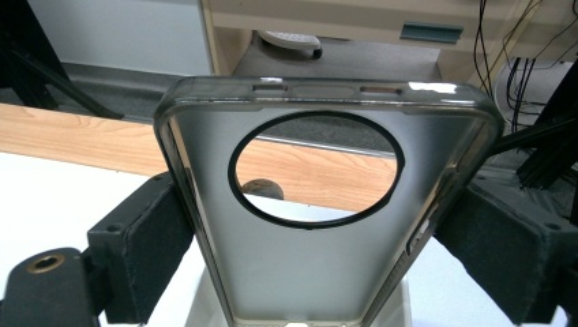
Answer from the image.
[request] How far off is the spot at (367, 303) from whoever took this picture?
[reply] I'd say 130 mm.
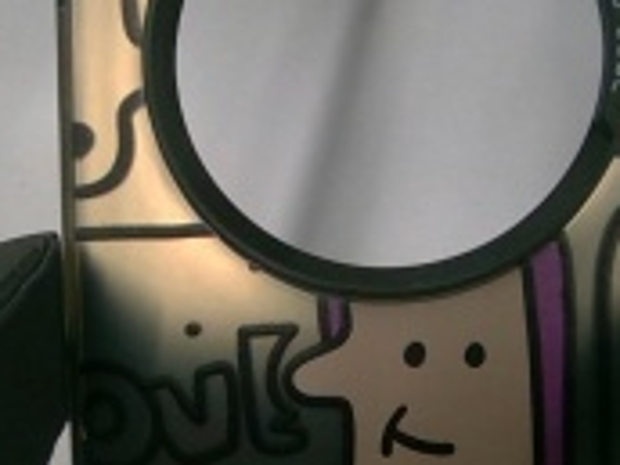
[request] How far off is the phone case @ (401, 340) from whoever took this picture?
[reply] I'd say 85 mm.
